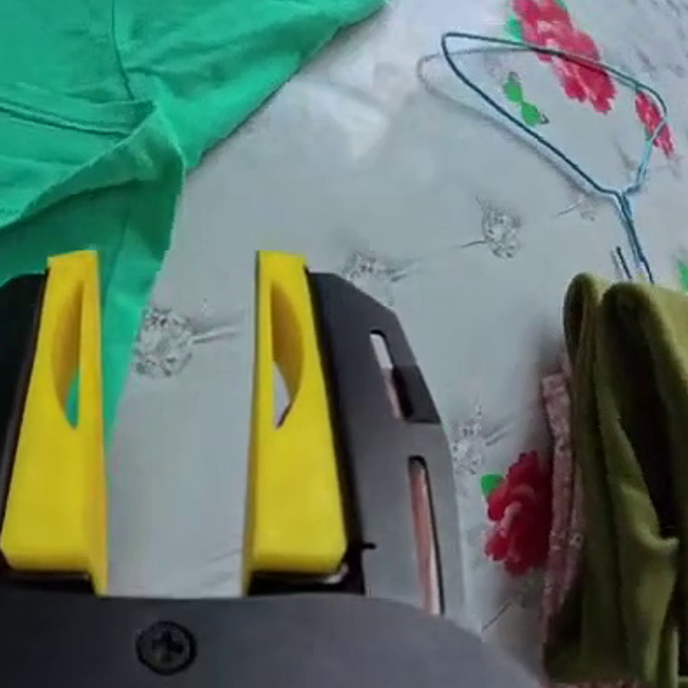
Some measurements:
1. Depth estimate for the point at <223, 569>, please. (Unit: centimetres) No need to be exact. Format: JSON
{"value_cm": 25}
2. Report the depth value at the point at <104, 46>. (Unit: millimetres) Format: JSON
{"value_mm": 233}
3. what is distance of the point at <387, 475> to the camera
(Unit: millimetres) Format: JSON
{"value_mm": 79}
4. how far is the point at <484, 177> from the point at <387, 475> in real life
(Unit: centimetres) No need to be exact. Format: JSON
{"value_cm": 35}
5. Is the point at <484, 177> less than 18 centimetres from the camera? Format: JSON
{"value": false}
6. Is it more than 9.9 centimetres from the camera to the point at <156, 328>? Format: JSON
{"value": true}
